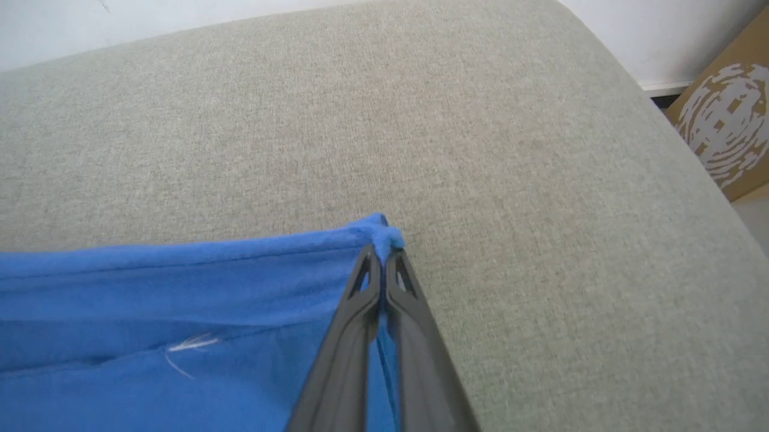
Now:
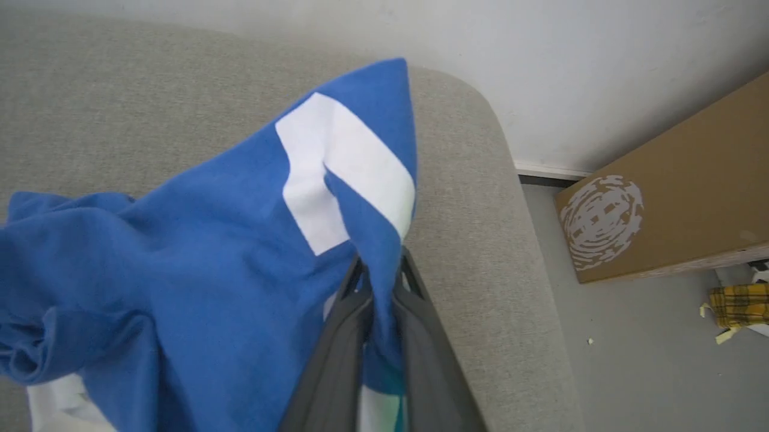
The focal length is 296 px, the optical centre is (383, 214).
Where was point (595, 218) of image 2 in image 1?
[718, 124]
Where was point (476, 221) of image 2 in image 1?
[577, 87]
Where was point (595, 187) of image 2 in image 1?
[707, 89]
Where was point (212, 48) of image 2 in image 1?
[288, 18]
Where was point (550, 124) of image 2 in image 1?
[630, 28]
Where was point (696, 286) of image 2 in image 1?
out of view
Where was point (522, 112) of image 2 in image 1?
[593, 23]
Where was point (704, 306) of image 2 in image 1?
out of view
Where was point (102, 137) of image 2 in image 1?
[222, 87]
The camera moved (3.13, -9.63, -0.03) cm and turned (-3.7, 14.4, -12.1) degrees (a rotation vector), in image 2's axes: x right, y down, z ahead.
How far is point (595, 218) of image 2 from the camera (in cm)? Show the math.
In image 1: (718, 124)
Lens distortion: too large to triangulate
Depth ≈ 65.8 cm
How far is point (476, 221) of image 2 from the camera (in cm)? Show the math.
In image 1: (577, 87)
Lens distortion: small
Corrected for the turn = (577, 87) rotated by (3.7, -14.4, 12.1) degrees = (508, 114)
Shift in y = 114 - 221 = -107 px
Pixels from centre = 114 - 214 = -100 px
Depth = (focal length * move down - pixels from centre * move ahead) / shift = (296 * (-9.63) - (-100) * (-0.03)) / (-107) = (-2850.48 - 3) / (-107) = -2853.48 / (-107) = 26.7 cm
